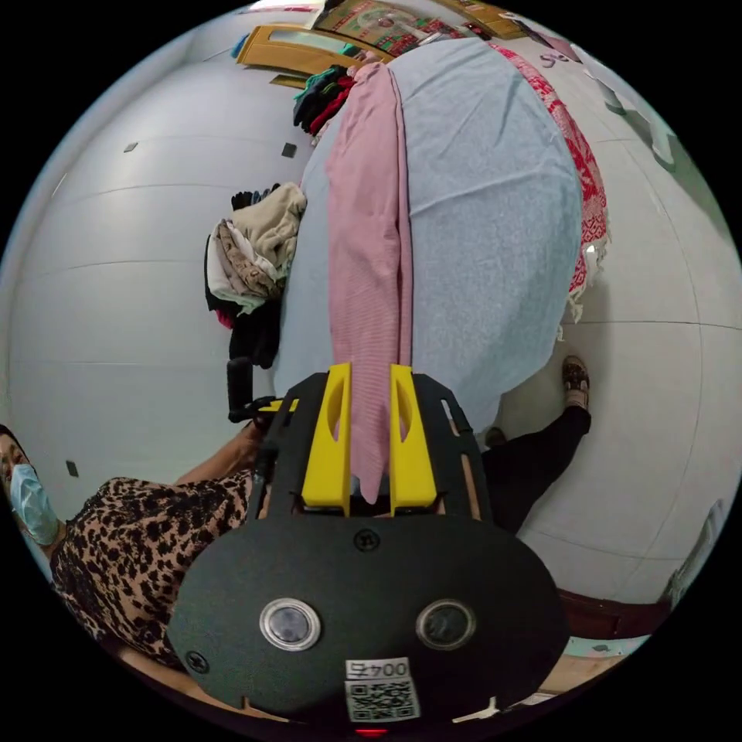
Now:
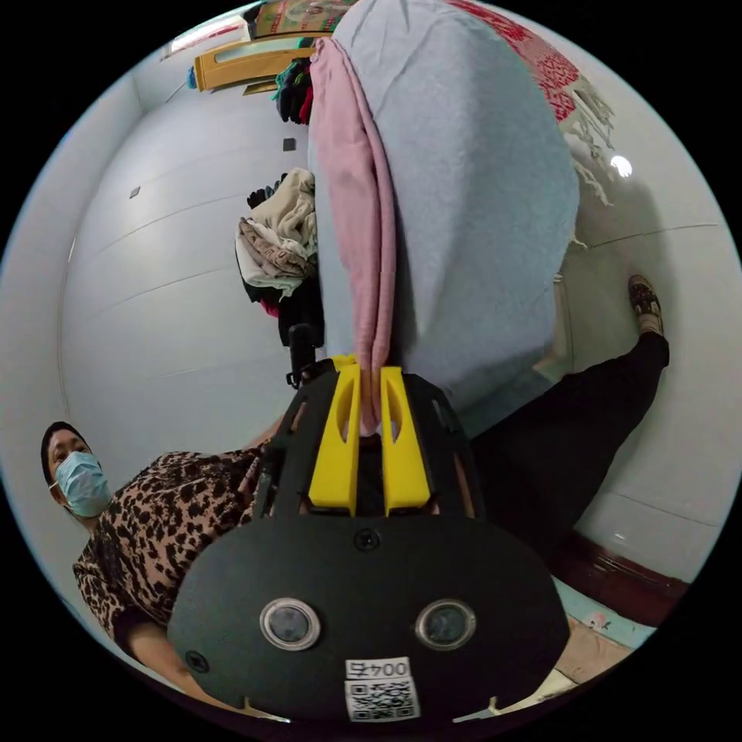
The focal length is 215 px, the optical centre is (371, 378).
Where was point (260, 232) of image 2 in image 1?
[237, 240]
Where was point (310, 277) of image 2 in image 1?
[273, 299]
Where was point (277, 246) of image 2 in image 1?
[251, 261]
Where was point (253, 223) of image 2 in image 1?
[231, 228]
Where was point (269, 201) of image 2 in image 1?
[254, 209]
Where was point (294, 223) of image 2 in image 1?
[274, 243]
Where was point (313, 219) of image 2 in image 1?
[293, 245]
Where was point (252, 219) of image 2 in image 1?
[232, 222]
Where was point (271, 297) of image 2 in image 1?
[230, 309]
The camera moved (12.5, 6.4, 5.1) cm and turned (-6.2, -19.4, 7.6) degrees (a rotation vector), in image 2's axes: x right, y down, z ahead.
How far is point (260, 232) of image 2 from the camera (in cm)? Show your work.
In image 1: (237, 240)
Lens distortion: too large to triangulate
Depth ≈ 91.7 cm
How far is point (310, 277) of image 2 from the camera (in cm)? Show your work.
In image 1: (273, 299)
Lens distortion: too large to triangulate
Depth ≈ 114.9 cm
